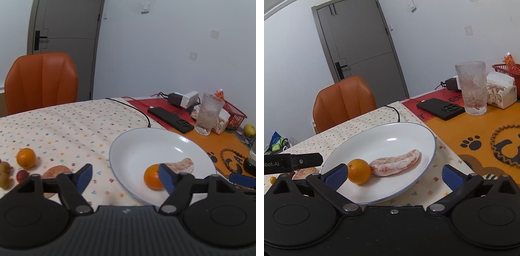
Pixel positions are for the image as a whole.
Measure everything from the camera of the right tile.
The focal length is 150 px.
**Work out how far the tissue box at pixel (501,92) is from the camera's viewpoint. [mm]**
287

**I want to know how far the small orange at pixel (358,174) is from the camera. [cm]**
22.0

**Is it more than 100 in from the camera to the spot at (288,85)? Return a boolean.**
false

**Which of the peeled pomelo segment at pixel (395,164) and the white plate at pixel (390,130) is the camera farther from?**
white plate

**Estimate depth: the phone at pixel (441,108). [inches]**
15.9

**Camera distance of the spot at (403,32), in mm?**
1316

